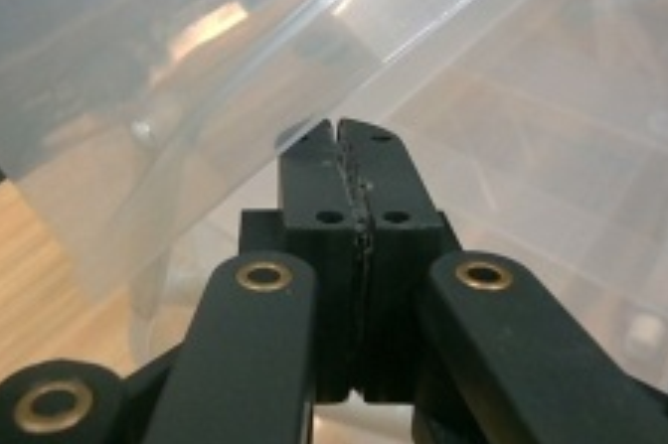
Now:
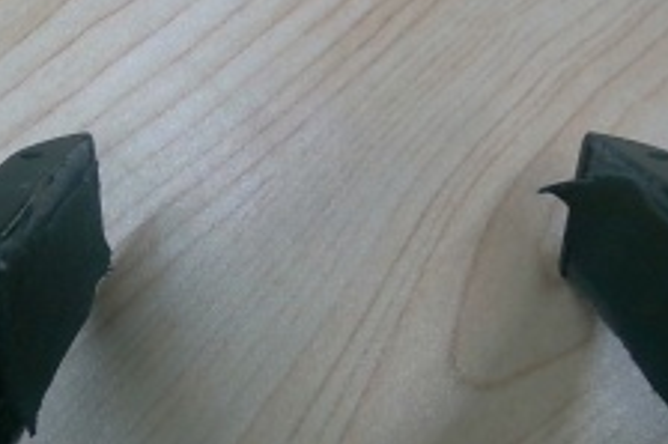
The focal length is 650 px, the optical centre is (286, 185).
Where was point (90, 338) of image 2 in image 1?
out of view
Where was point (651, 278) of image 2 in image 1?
on the gripper
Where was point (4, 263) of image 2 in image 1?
on the gripper
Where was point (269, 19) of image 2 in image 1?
out of view
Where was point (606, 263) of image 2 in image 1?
on the gripper
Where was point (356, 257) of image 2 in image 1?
out of view
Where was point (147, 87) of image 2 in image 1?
out of view
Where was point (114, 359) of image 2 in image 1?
out of view
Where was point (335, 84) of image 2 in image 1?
out of view
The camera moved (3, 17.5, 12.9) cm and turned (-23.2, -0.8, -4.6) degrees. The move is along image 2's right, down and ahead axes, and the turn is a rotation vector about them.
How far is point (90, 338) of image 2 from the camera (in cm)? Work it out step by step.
Same point in image 1: out of view, so can't triangulate
Estimated depth ≈ 10.2 cm
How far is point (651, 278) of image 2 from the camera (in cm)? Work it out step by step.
Same point in image 1: it moves with the camera, so can't triangulate
Estimated depth ≈ 7.5 cm
